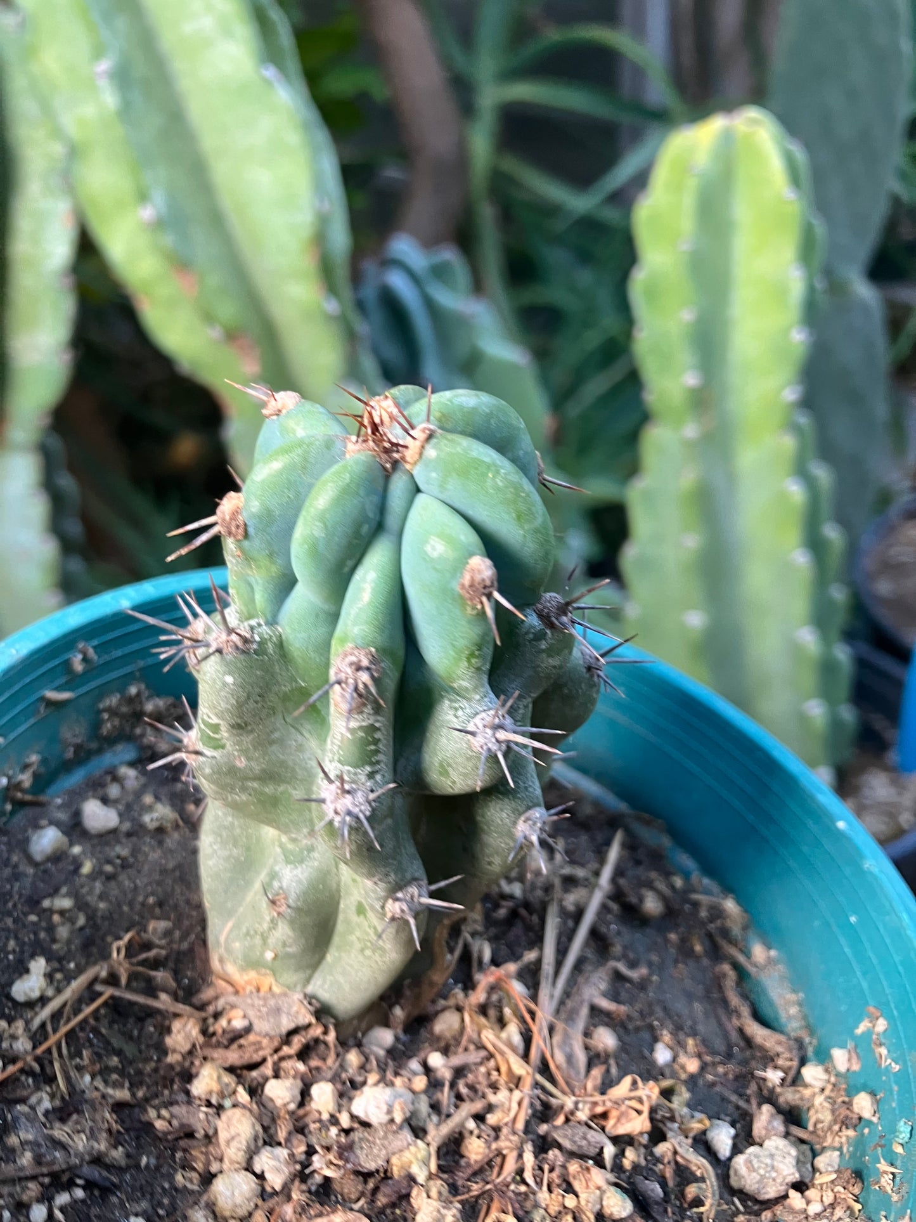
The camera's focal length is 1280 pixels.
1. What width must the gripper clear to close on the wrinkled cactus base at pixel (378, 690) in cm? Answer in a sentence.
To grasp the wrinkled cactus base at pixel (378, 690), the gripper must open about 6.5 centimeters.
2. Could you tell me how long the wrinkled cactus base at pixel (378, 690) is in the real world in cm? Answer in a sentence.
A ruler laid along the wrinkled cactus base at pixel (378, 690) would read about 9.5 centimeters.
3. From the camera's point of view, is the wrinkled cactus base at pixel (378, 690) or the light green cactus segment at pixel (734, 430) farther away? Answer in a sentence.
Comparing the light green cactus segment at pixel (734, 430) with the wrinkled cactus base at pixel (378, 690), the object at greater depth is the light green cactus segment.
